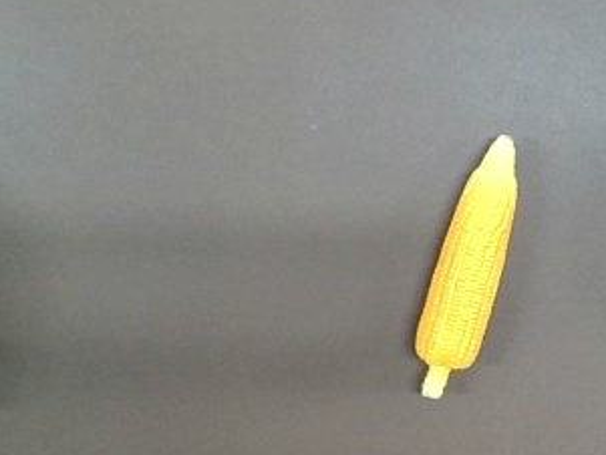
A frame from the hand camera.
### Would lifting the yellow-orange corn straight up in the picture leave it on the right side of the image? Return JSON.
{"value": "yes"}

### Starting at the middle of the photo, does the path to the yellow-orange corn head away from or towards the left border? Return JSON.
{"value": "away from"}

